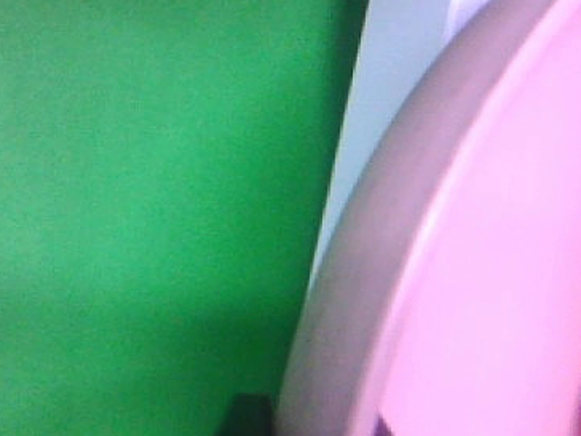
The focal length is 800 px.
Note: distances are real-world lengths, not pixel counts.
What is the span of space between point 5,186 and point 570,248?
0.113m

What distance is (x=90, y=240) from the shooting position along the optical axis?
0.582 feet

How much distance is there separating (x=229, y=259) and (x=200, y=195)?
0.058ft

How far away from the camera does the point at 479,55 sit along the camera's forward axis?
0.099 m

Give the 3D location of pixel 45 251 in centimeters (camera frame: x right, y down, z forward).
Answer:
(-5.3, 0.7, 17.3)

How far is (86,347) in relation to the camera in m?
0.180

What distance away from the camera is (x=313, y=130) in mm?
204

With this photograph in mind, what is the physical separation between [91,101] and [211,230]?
1.62 inches

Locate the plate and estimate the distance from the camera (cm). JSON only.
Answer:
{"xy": [505, 214], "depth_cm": 13.4}

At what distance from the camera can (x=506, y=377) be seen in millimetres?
145

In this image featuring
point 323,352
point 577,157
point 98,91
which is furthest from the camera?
point 98,91

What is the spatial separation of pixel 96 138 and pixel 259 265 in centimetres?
5.2

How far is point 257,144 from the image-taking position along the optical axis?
19.6 cm

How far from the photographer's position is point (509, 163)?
130mm

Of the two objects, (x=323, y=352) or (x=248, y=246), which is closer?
(x=323, y=352)

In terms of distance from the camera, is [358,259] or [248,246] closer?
[358,259]

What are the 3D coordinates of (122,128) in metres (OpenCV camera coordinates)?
(-0.037, -0.020, 0.179)

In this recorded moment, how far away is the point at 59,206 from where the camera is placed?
0.174m
